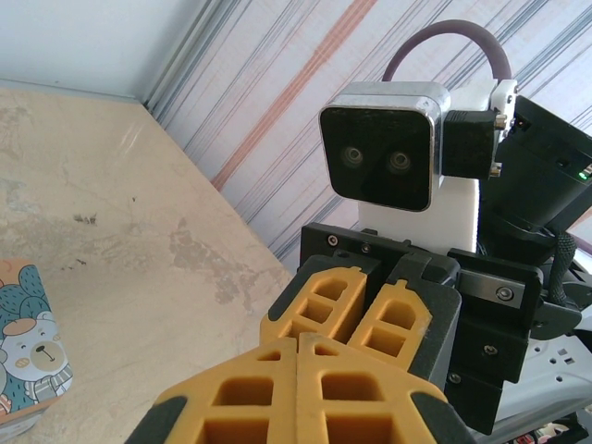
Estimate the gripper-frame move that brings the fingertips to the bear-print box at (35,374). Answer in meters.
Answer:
0.195 metres left, then 0.147 metres down, then 0.117 metres forward
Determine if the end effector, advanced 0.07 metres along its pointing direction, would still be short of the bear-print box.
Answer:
Yes
